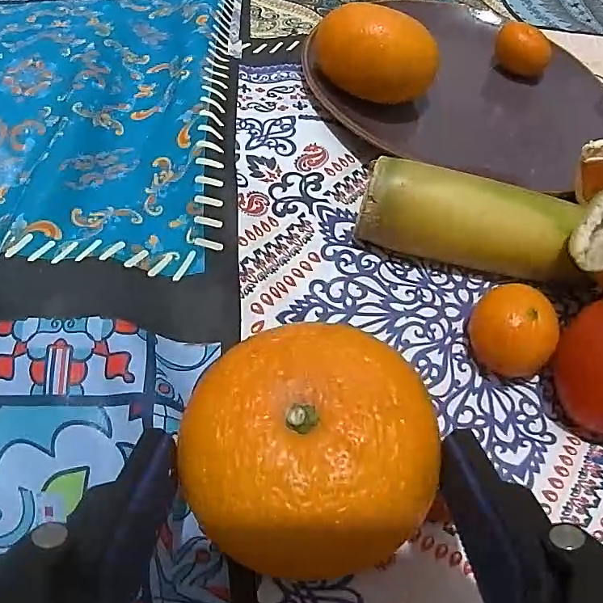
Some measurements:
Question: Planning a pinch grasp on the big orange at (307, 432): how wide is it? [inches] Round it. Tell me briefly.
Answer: The big orange at (307, 432) measures 2 inches across.

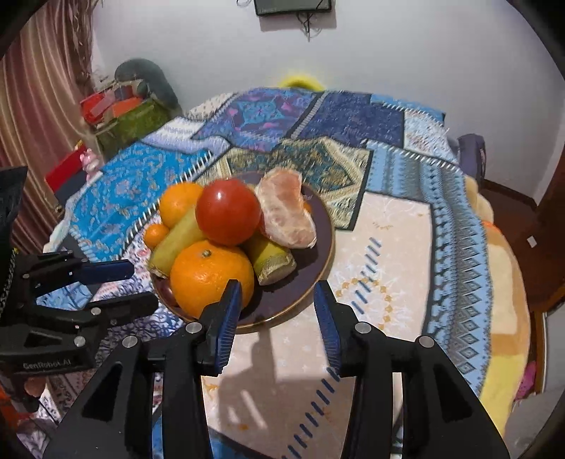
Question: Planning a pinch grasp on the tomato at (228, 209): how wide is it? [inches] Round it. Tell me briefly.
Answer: The tomato at (228, 209) measures 2 inches across.

